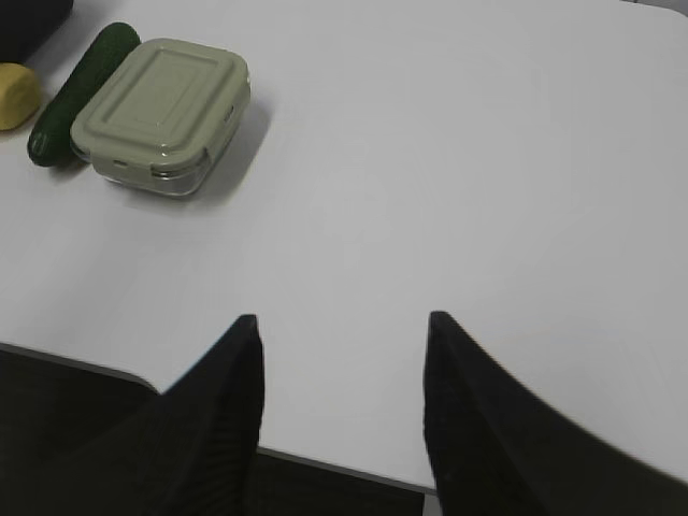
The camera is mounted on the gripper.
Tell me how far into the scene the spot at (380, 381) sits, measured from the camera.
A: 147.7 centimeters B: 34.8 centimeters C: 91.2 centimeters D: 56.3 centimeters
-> B
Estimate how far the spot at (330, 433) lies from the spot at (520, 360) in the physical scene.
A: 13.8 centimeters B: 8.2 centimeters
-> A
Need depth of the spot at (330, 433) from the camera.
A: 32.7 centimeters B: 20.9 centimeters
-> A
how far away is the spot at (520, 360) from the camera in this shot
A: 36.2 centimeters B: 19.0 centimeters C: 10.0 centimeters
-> A
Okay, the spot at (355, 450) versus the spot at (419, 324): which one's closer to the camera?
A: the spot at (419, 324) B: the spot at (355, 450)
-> B
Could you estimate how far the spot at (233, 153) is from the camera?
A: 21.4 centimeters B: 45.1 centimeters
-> B
